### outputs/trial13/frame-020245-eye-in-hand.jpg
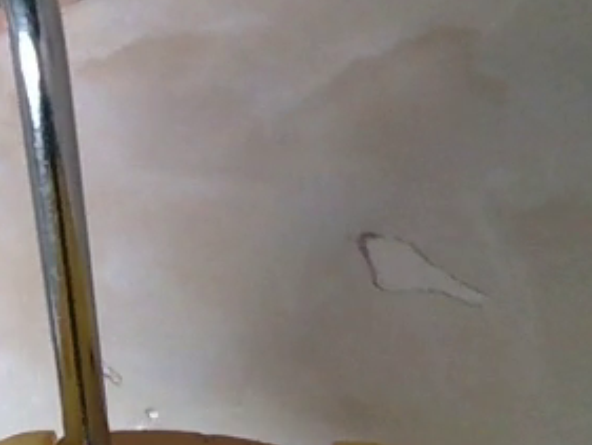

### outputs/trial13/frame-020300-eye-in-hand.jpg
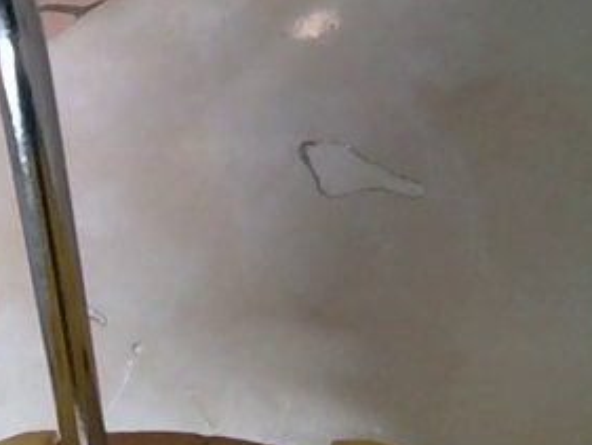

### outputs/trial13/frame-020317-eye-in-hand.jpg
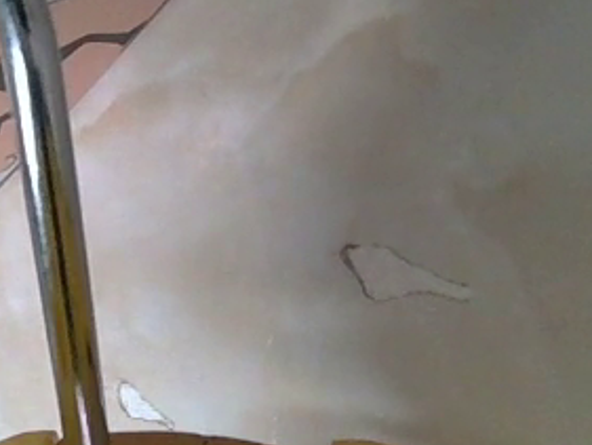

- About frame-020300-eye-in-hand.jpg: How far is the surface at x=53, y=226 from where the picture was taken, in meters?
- 0.075 m
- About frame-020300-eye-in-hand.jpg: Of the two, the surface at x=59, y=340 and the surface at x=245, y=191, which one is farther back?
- the surface at x=245, y=191
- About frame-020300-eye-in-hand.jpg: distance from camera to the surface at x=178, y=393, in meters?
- 0.125 m
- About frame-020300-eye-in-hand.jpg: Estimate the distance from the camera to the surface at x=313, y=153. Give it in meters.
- 0.110 m
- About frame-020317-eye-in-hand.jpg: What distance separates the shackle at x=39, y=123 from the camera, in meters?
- 0.071 m
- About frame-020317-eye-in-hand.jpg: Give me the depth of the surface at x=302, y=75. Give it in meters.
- 0.107 m
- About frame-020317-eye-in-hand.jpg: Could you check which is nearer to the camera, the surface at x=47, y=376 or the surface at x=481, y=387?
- the surface at x=481, y=387
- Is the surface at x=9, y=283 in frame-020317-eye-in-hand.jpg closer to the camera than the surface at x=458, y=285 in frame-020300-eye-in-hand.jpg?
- no
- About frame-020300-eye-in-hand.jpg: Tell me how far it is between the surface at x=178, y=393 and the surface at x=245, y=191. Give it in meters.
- 0.033 m
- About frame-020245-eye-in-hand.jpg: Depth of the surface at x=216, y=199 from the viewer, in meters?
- 0.119 m
